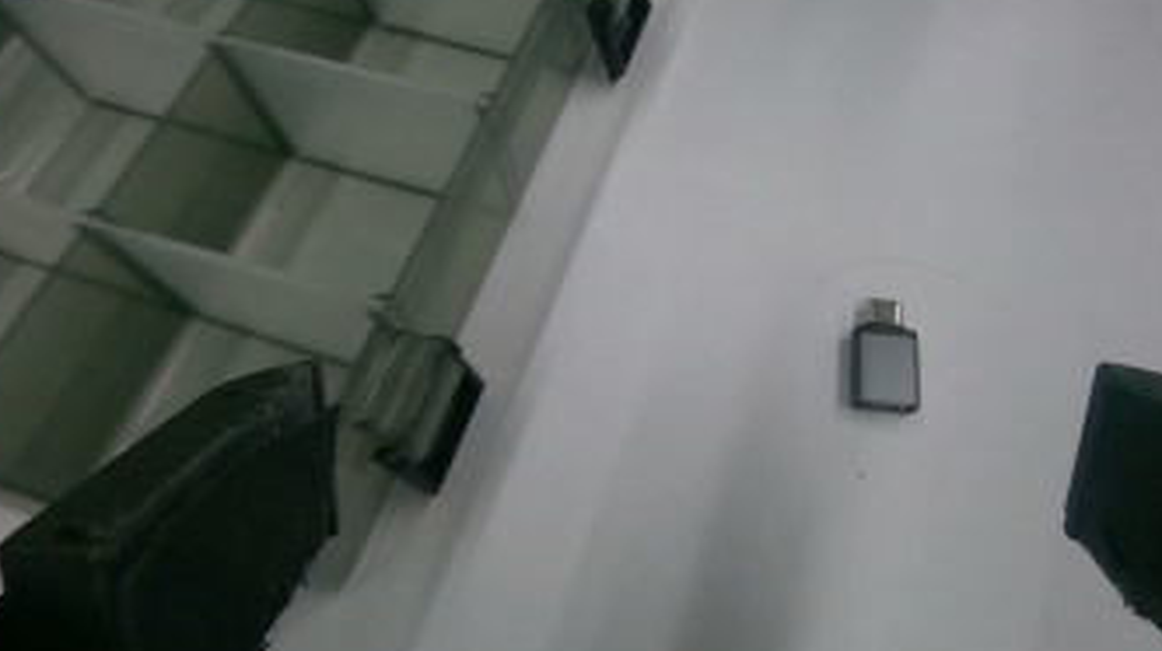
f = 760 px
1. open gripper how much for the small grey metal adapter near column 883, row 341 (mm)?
Maybe 15 millimetres.
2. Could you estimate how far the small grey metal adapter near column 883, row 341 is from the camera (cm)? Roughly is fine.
Maybe 17 centimetres.
